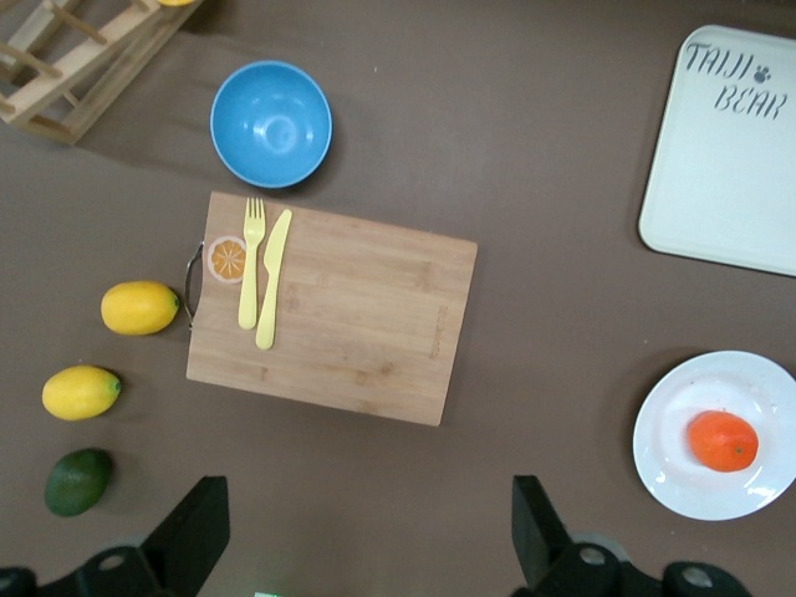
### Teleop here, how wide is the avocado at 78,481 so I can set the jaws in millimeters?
Approximately 67 millimetres.

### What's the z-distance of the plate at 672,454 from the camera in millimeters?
About 627 millimetres.

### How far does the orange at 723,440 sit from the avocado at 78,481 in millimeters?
About 785 millimetres apart.

